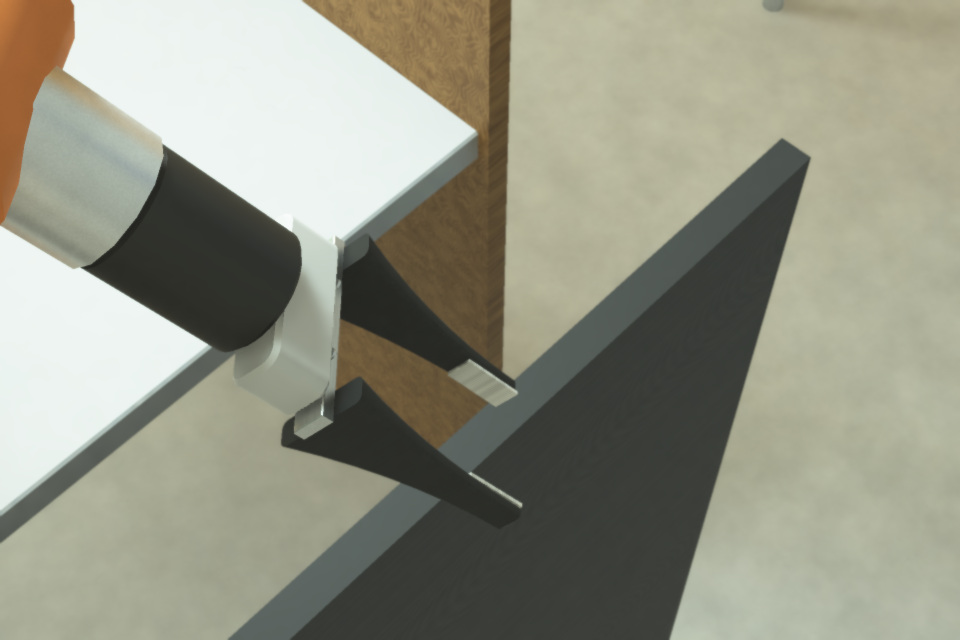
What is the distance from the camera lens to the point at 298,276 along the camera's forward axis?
526mm

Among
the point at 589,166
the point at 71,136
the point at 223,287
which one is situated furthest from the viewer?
the point at 589,166

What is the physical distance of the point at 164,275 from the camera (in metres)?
0.50

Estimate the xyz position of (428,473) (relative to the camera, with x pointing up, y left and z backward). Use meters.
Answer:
(-0.058, 0.020, -0.565)

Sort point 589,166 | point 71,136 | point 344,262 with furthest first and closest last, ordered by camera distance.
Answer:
point 589,166, point 344,262, point 71,136

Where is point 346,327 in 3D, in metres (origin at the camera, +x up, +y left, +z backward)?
(-0.007, 0.131, -1.463)

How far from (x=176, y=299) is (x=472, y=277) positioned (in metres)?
0.68

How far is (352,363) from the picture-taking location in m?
1.52

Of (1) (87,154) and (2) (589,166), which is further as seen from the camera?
(2) (589,166)

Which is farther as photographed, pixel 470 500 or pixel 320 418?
pixel 470 500

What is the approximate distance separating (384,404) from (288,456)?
1081 mm

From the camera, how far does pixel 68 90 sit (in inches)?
18.59

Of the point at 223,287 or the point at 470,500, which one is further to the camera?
the point at 470,500

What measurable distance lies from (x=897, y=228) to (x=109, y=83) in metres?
1.04

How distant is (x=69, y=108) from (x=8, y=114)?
0.03m

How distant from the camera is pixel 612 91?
74.11 inches

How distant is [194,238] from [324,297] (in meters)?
0.07

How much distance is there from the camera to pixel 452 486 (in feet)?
1.88

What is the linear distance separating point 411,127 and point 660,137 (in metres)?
0.86

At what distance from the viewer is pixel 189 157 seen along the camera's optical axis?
1.01 metres

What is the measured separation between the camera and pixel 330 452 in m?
0.55

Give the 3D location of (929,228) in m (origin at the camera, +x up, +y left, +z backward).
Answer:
(0.108, -0.532, -1.766)

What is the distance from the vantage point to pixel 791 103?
187.1 centimetres
